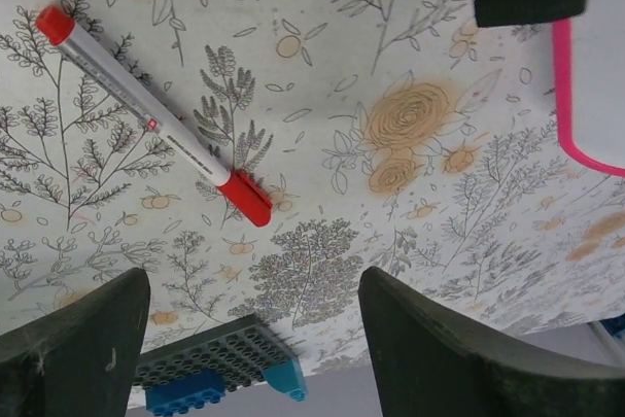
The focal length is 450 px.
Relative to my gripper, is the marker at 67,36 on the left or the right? left
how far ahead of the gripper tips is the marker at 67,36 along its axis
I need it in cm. 5.2 cm
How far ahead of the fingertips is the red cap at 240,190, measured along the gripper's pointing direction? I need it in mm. 68 mm
